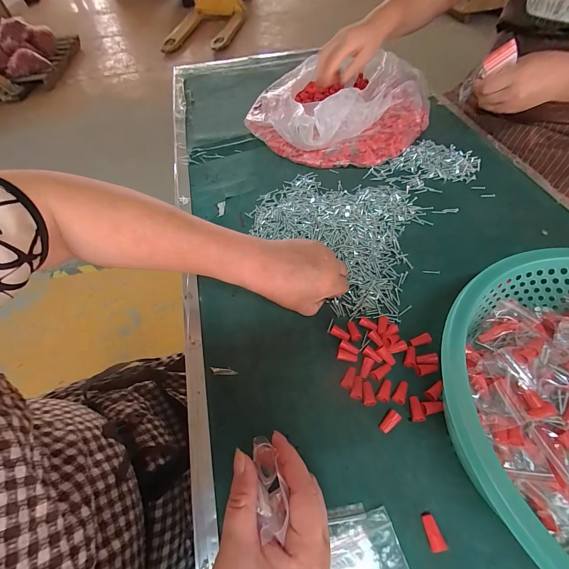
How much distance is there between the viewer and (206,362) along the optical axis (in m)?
0.329

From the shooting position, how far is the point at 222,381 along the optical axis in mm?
319

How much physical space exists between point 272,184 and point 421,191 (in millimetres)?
253

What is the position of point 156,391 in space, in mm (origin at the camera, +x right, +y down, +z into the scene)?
(-179, 149, 401)

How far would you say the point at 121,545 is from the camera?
230mm

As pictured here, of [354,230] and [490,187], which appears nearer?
[354,230]

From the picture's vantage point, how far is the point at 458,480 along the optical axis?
0.850 feet

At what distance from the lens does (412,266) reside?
390 mm

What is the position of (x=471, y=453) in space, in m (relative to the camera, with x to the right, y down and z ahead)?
(0.127, 0.114, 0.195)

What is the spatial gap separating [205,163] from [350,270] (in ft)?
1.231

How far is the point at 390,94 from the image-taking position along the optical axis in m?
0.522

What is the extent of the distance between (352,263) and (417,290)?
0.089 metres

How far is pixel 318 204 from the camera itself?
1.418ft

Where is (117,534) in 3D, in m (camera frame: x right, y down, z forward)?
(-0.135, 0.202, 0.232)

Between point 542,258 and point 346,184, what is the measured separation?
0.306m

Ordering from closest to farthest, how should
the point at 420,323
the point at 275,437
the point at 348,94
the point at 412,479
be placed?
the point at 275,437
the point at 412,479
the point at 420,323
the point at 348,94

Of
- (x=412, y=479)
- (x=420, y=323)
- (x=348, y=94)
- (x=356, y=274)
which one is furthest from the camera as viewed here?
(x=348, y=94)

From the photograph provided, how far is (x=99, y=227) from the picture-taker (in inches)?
10.55

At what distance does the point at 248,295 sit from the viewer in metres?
0.385

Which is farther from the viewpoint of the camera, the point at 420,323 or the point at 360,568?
the point at 420,323

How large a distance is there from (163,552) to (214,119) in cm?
75.0

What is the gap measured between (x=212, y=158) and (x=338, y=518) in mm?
587
